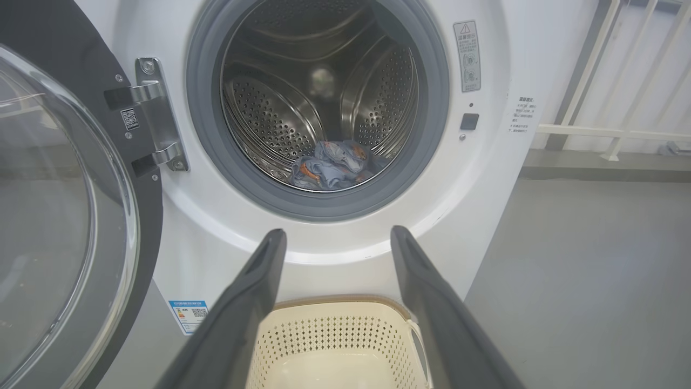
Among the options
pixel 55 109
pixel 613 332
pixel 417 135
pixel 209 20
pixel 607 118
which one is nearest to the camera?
pixel 55 109

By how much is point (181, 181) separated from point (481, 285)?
0.693m

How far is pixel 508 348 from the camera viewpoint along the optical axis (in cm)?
51.3

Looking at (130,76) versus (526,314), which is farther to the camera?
(526,314)

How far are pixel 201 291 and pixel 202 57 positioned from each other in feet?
1.212

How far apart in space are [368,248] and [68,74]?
0.405m

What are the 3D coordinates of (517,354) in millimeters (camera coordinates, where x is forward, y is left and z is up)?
(502, -341, -330)

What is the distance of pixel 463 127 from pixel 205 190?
0.367m

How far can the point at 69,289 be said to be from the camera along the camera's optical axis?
21.5cm

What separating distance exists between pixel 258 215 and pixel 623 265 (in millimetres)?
1022

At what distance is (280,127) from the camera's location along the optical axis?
2.046ft

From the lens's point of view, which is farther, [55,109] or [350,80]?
[350,80]

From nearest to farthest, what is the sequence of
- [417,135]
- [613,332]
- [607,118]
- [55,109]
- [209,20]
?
[55,109], [209,20], [417,135], [613,332], [607,118]

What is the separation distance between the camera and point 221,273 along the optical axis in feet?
1.384

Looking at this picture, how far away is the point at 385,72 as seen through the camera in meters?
0.618

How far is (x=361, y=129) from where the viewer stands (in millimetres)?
670

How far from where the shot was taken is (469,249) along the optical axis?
44.0 centimetres

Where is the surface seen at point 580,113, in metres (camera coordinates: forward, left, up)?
(1.242, -1.160, 0.372)

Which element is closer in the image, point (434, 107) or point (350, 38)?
point (434, 107)

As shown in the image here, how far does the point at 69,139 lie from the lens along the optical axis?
0.200 metres

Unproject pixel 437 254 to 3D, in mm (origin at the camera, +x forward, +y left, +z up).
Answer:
(439, -155, -112)

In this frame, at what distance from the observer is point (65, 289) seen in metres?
0.212

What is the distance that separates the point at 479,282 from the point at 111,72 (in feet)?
2.590
